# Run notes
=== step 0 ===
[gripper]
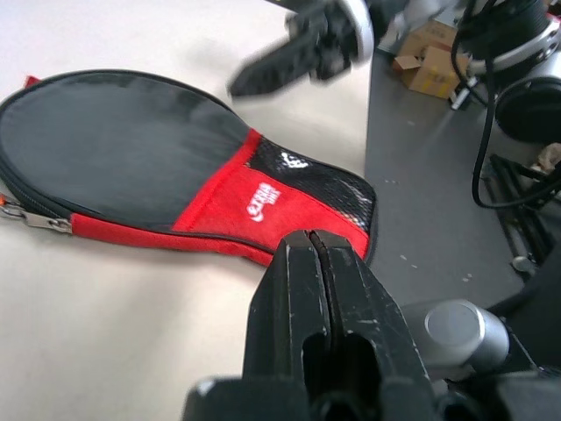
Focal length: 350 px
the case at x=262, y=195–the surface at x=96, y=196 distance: 10 centimeters
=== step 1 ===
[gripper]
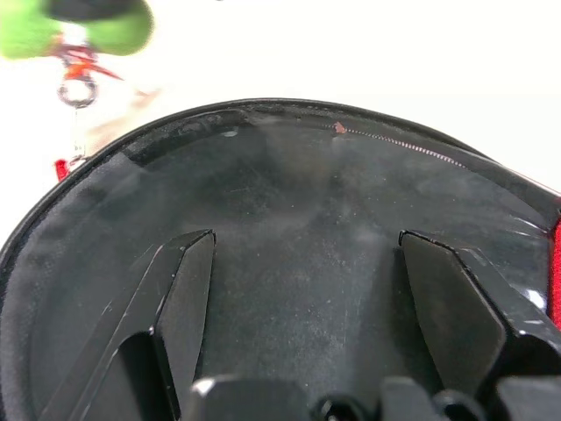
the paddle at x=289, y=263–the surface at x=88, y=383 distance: 6 centimeters
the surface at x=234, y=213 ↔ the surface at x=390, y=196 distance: 5 centimeters
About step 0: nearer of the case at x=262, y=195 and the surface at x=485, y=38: The case at x=262, y=195
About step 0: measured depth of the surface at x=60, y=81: 26 centimeters
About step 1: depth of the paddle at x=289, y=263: 11 centimeters
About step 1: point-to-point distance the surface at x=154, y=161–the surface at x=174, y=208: 2 centimeters
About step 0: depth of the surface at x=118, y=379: 16 centimeters
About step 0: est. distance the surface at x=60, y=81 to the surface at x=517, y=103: 38 centimeters
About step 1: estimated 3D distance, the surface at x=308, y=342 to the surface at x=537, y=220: 8 centimeters
